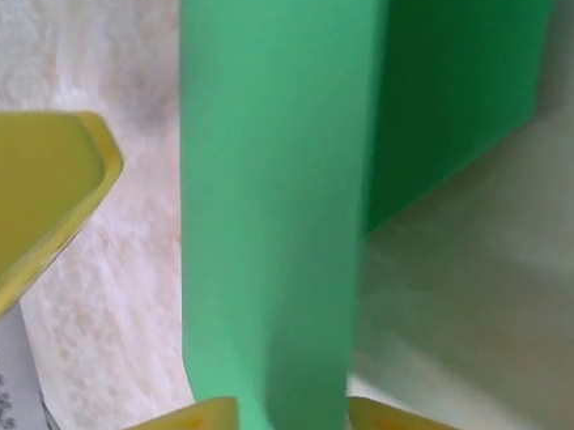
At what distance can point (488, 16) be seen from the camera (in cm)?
7.7

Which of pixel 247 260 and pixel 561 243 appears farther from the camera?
pixel 247 260

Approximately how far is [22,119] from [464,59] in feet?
0.24

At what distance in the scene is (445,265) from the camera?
9.5 cm

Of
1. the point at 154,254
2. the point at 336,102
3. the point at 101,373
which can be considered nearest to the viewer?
the point at 336,102

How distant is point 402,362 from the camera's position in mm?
109

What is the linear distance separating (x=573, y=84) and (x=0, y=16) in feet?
1.14

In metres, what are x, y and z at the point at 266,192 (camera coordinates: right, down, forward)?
(-0.004, -0.004, 0.088)

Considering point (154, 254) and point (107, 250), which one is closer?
point (154, 254)

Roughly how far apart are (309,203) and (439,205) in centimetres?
2.9

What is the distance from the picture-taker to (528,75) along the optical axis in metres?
0.07

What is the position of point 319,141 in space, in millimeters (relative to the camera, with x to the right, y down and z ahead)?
(5, -10, 72)

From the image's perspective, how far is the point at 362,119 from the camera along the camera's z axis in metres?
0.07

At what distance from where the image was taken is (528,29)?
72 mm

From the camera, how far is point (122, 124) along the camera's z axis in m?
0.20

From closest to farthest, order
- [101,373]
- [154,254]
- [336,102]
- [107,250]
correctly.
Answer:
[336,102], [154,254], [107,250], [101,373]

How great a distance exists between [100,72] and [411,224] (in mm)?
159

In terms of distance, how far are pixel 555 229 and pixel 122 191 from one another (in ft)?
0.59

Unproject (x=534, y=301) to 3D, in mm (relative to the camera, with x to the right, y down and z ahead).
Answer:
(40, 14, 82)

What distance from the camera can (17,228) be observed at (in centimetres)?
8.1

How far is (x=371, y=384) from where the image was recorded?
0.390 feet

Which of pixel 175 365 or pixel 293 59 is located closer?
pixel 293 59
